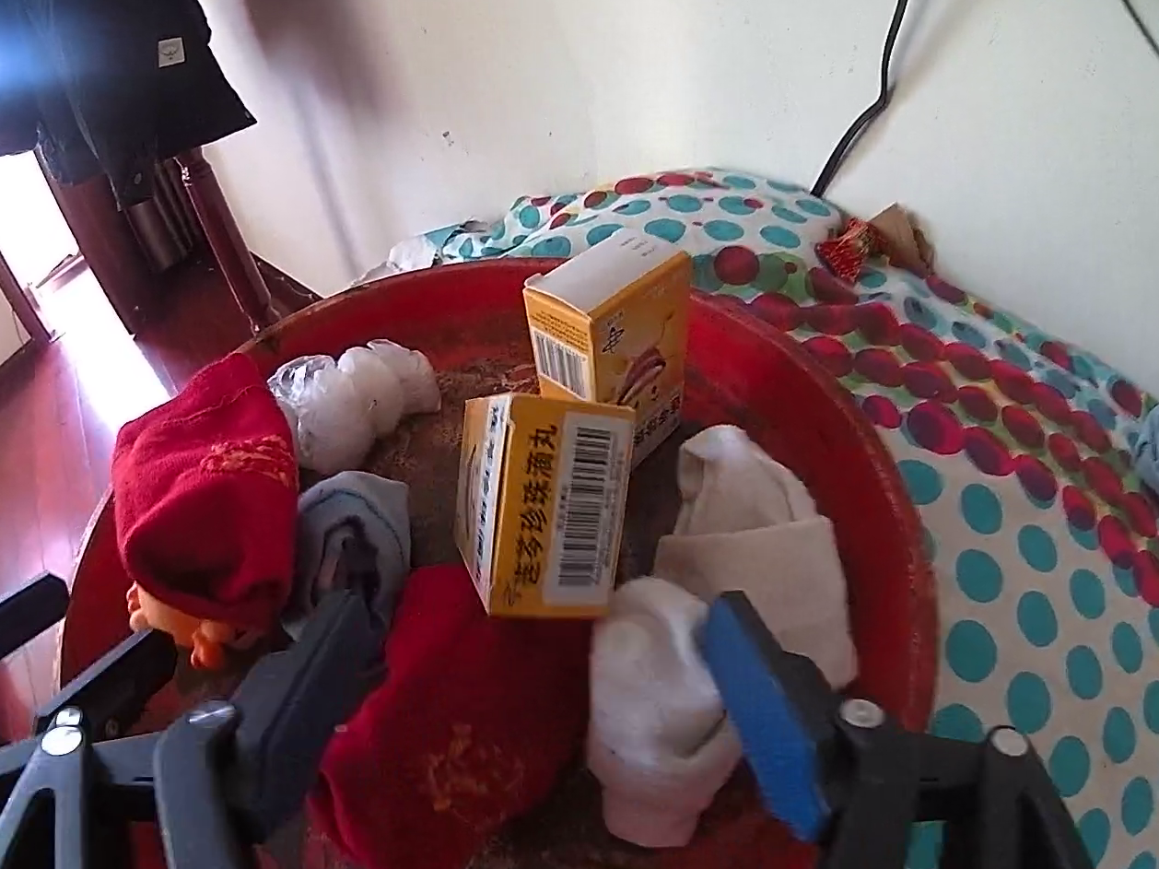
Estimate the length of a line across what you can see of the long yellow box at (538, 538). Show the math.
Real size ~ 4.9 cm
Opposite edges: (531, 616), (551, 399)
Apparent size = sqrt((551 - 531)**2 + (616 - 399)**2) = 218 px
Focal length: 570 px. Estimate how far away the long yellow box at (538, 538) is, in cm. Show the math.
Distance from the camera = focal length * real size / apparent size = 570 * 4.9 / 218 = 12.8 cm
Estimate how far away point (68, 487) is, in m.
1.205
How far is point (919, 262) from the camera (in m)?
0.302
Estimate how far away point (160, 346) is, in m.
1.577
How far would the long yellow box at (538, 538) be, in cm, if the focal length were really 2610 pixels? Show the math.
Distance from the camera = focal length * real size / apparent size = 2610 * 4.9 / 218 = 58.7 cm
